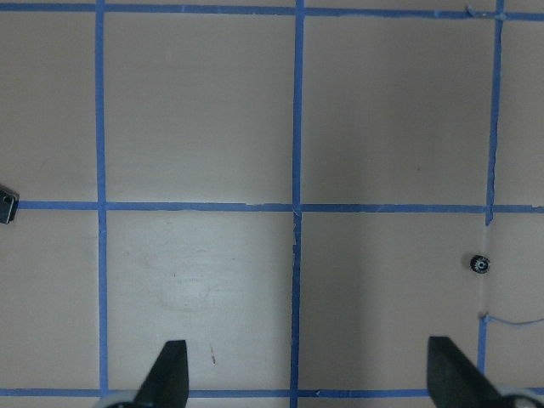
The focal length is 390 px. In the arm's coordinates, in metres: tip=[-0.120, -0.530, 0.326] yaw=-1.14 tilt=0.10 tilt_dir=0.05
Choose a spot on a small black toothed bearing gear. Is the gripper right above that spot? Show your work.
Small black toothed bearing gear: at (478, 263)
Where the gripper would land: (276, 245)
Error right in the picture ≈ 0.252 m
Error up in the picture ≈ -0.026 m
Picture right, in the arm's axes = (cos(yaw), sin(yaw)) = (cos(-1.14), sin(-1.14)) = (0.418, -0.909)
Picture up, in the arm's axes = (-sin(yaw), cos(yaw)) = (0.909, 0.418)
Move = error right × picture right + error up × picture up = 0.252 × (0.418, -0.909) + (-0.026) × (0.909, 0.418) = (0.082, -0.240) m
New position = tip + move = (-0.120, -0.530) + (0.082, -0.240) = (-0.038, -0.770) m
Distance to move = √(0.082² + (-0.240)²) = 0.254 m
Lined up (within 0.02 m)? 0.254 ≥ 0.02, so no
